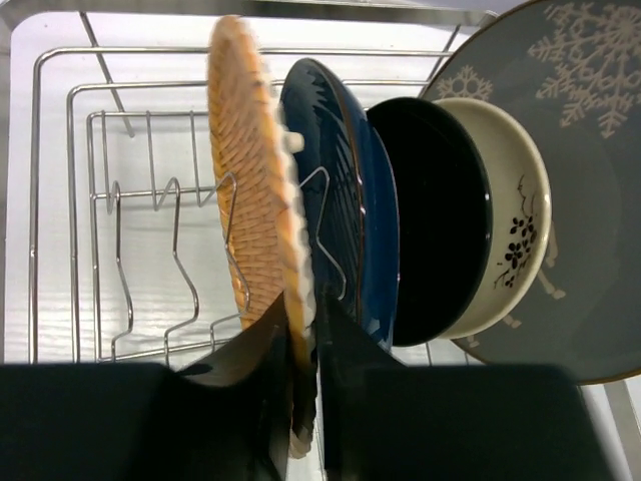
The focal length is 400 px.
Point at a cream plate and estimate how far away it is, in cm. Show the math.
Pixel: (506, 219)
Edge pixels: (492, 106), (496, 323)
Span in the image = √((496 − 492)² + (323 − 106)²) = 217 px
True span ≈ 11.9 cm
Distance from the camera = focal length × true span / span in the image = 400 × 11.9 / 217 = 21.9 cm
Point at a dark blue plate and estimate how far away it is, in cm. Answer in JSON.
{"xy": [351, 199], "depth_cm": 16.7}
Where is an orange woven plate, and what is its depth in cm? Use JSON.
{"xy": [250, 179], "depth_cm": 18.6}
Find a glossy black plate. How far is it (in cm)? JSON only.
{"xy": [431, 219], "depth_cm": 21.1}
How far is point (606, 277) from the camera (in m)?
0.197
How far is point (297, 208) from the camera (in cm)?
9.6
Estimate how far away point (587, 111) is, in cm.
20.3
